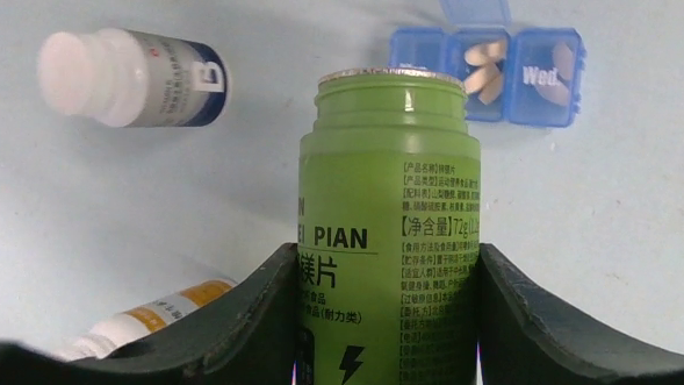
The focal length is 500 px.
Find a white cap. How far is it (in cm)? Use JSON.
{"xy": [78, 71], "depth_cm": 23.0}
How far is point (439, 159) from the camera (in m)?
0.119
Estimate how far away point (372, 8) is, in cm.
25.6
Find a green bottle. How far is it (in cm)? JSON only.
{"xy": [388, 262], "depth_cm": 11.6}
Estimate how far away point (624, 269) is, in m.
0.221
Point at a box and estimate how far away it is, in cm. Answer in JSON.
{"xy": [575, 87], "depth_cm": 20.1}
